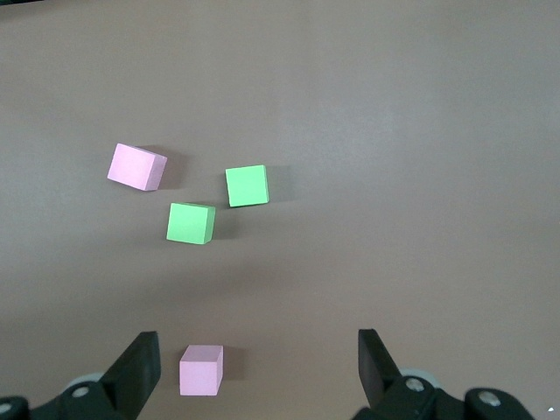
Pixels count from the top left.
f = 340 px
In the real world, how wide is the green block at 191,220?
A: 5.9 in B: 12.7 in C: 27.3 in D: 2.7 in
D
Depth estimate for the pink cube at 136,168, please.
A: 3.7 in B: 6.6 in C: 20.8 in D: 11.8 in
C
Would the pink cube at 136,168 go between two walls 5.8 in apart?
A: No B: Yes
B
